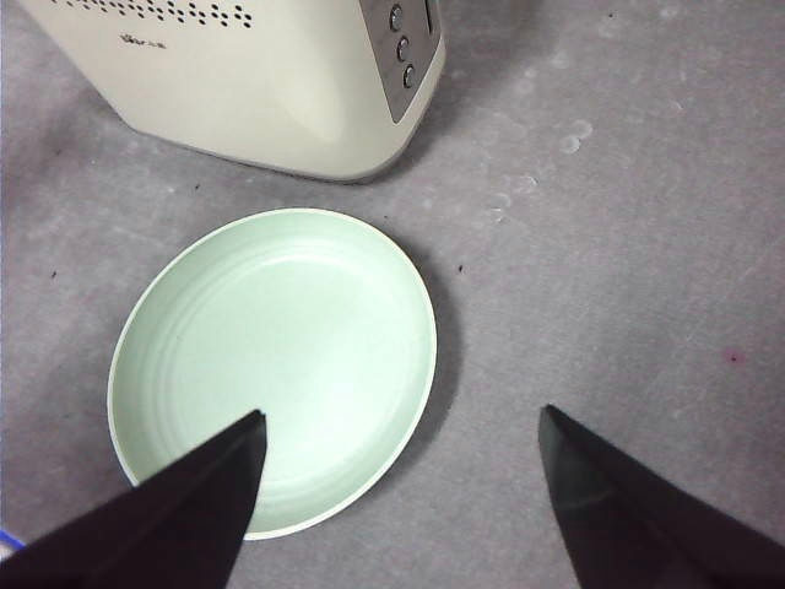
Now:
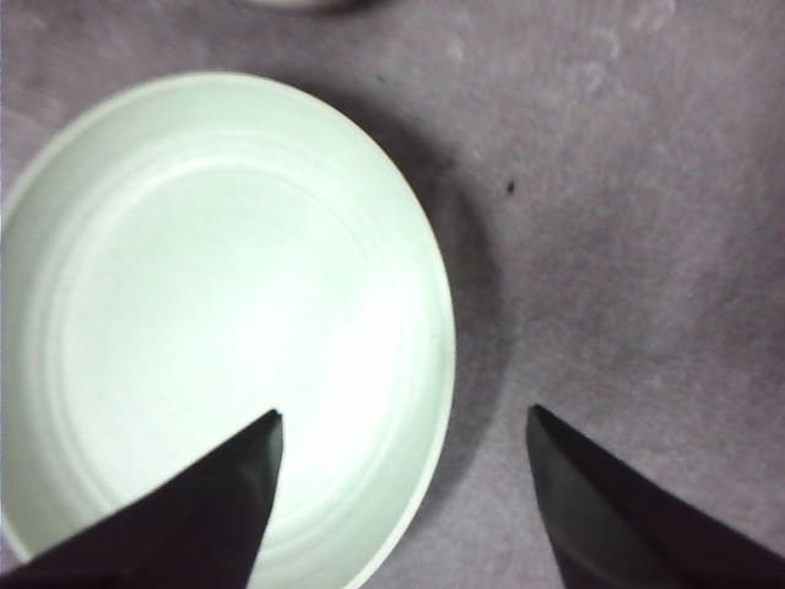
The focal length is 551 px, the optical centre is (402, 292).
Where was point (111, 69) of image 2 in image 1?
[217, 213]
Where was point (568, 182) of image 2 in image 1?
[490, 264]
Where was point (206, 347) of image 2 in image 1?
[275, 365]
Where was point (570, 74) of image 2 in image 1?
[487, 214]
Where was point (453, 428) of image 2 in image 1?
[434, 400]
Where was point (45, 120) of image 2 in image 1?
[168, 242]
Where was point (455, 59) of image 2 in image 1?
[427, 207]
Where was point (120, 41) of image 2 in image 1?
[225, 199]
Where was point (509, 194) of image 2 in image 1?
[459, 271]
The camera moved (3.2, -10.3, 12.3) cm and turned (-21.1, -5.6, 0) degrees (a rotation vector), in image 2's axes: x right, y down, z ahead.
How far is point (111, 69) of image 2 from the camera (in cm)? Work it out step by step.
Same point in image 1: (217, 213)
Lens distortion: small
Corrected for the turn = (217, 213) rotated by (21.1, 5.6, 0) degrees = (256, -11)
Disparity in x = 256 - 111 = 145 px
Pixels from centre = 256 - 402 = -146 px
Depth = (focal length * move right - pixels from centre * move ahead) / disparity = (551 * 3.2 - (-146) * 12.3) / 145 = (1763.2 - (-1795.8)) / 145 = 3559 / 145 = 24.5 cm
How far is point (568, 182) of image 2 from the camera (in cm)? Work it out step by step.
Same point in image 1: (490, 264)
Lens distortion: small
Corrected for the turn = (490, 264) rotated by (21.1, 5.6, 0) degrees = (558, 43)
Disparity in y = 43 - 182 = -139 px
Pixels from centre = 43 - 292 = -249 px
Depth = (focal length * move down - pixels from centre * move ahead) / disparity = (551 * (-10.3) - (-249) * 12.3) / (-139) = (-5675.3 - (-3062.7)) / (-139) = -2612.6 / (-139) = 18.8 cm
